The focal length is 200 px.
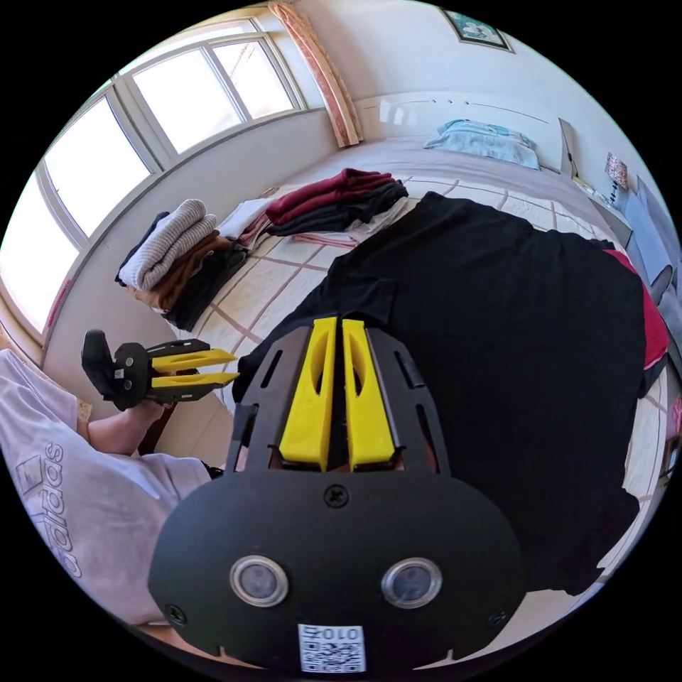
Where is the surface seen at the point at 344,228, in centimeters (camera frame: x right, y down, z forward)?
(0.8, -28.1, 42.4)

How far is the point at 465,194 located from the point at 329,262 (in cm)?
56.7

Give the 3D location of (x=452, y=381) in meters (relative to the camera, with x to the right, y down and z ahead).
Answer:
(0.148, 0.046, 0.238)

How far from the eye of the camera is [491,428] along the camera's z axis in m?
0.192

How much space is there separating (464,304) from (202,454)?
5.032 feet

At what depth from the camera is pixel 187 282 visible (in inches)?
18.15

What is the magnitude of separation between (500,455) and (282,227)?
688 mm

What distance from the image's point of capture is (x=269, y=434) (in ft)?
0.205

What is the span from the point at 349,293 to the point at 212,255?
46.2cm

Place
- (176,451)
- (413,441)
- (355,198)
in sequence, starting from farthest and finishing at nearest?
(176,451) → (355,198) → (413,441)

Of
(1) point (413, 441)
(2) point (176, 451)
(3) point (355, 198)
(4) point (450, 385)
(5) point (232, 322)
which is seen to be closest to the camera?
(1) point (413, 441)

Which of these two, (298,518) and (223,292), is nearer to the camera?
(298,518)

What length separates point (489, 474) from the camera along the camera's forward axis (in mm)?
166

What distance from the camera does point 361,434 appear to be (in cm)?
6.4

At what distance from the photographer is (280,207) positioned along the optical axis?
44.8cm

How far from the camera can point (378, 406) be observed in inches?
2.83

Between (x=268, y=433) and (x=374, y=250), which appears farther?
(x=374, y=250)

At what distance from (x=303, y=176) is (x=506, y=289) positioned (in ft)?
4.967

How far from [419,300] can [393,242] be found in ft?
0.589

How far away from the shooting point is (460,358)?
0.815ft

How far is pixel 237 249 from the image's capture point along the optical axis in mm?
596

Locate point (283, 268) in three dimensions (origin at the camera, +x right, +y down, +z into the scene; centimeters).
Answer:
(-15.3, -20.8, 49.0)

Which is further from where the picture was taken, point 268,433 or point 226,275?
point 226,275
